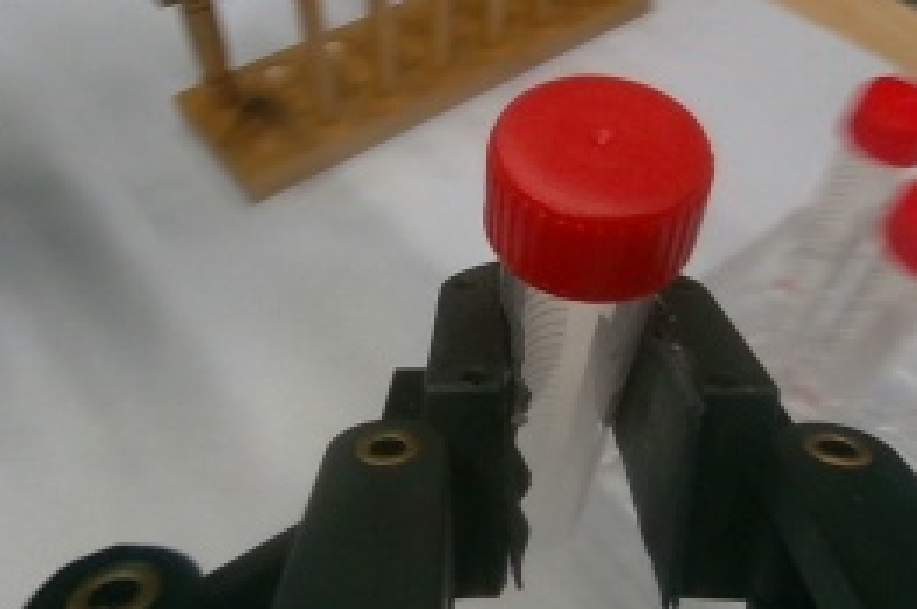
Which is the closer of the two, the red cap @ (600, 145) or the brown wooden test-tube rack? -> The red cap.
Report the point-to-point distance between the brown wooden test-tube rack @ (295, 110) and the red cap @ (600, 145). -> Approx. 29.5cm.
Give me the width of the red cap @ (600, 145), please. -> Approx. 1.7cm.
